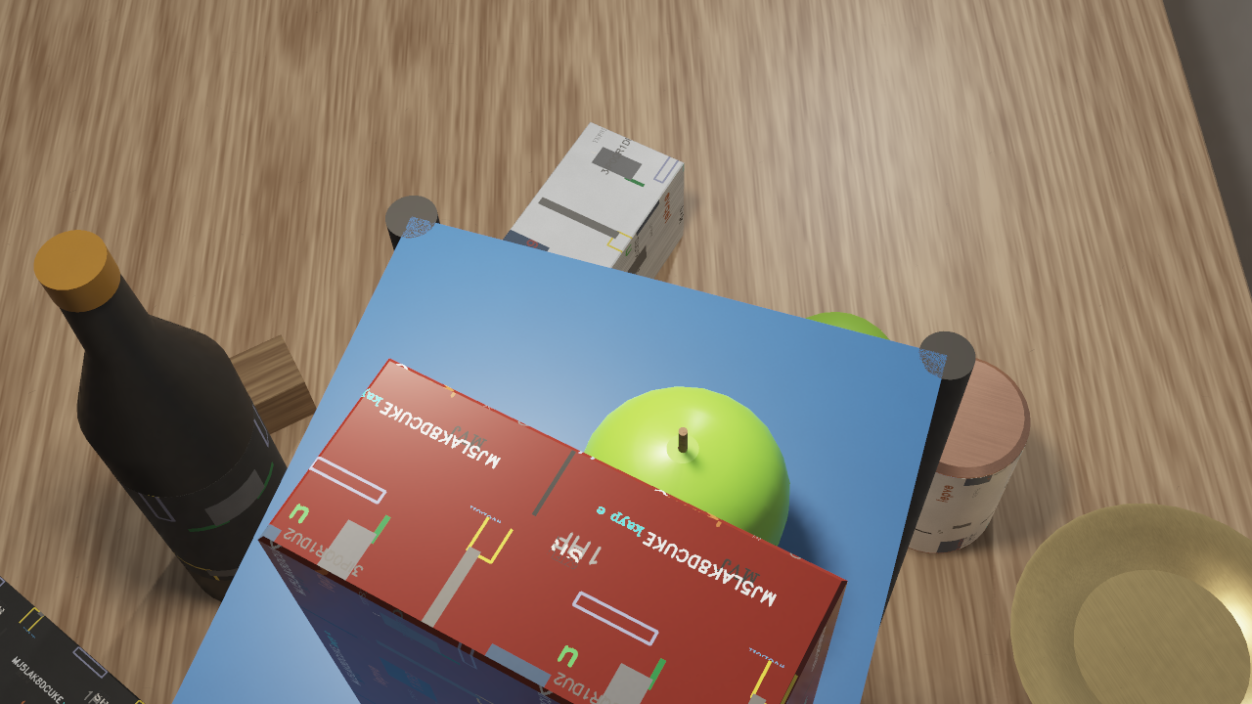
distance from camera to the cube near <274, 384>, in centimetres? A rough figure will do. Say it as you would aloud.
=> Eighty-six centimetres
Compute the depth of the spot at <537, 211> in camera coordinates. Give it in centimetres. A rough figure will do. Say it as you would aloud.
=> Eighty-seven centimetres
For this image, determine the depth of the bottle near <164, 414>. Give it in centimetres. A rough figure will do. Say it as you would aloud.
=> Sixty-six centimetres
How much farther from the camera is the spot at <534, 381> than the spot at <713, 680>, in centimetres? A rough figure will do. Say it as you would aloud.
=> Twenty-four centimetres
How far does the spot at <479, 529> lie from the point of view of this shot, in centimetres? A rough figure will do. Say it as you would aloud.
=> Twenty-three centimetres
